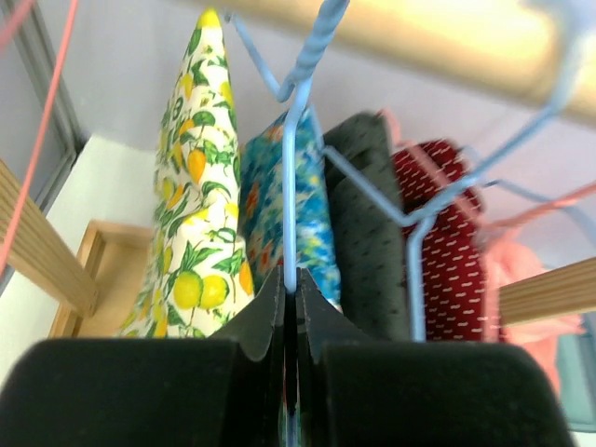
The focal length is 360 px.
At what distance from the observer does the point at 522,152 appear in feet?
1.850

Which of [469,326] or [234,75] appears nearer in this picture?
[469,326]

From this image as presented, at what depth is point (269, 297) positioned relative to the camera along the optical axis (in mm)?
105

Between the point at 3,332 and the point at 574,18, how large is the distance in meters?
0.663

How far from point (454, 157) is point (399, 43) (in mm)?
317

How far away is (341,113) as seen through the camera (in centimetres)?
54.3

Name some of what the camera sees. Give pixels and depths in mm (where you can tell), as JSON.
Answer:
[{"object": "wooden rail", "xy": [419, 28], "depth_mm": 103}, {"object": "pale blue wire hanger", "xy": [290, 186]}, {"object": "white lemon-print fabric skirt", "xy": [197, 214], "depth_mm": 227}]

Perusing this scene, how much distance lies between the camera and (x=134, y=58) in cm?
50.6

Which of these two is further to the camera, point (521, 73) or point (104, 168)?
point (104, 168)

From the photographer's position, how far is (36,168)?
0.603m

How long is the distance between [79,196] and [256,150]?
406mm

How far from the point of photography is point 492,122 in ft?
1.709

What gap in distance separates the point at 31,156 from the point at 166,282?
51.2 cm

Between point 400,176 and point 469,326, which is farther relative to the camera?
point 400,176

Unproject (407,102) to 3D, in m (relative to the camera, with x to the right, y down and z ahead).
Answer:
(0.152, -0.175, 0.510)

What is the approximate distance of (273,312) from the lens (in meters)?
0.094

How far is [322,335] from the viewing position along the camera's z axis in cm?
7.9

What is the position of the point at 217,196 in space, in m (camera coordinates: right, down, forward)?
(-0.052, -0.020, 0.231)
